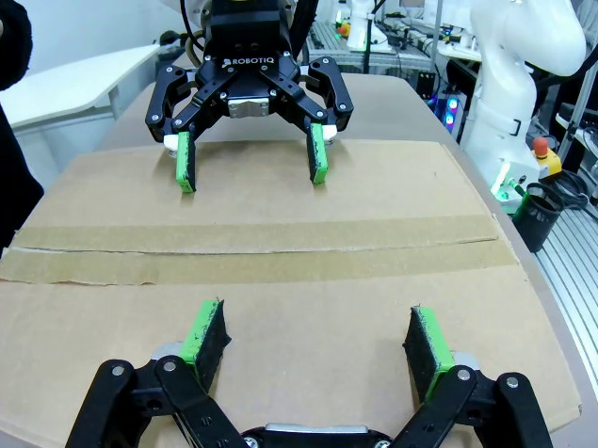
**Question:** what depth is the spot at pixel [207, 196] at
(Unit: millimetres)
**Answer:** It's 229 millimetres away.

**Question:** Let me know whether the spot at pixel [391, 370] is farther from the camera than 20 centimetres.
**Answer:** nope

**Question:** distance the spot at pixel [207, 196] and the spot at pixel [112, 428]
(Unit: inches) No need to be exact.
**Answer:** Straight line: 7 inches.

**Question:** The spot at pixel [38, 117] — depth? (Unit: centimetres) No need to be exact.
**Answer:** It's 66 centimetres away.

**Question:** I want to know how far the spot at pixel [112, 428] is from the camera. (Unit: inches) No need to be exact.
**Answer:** The depth is 3 inches.

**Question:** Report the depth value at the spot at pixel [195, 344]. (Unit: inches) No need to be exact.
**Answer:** Roughly 4 inches from the viewpoint.

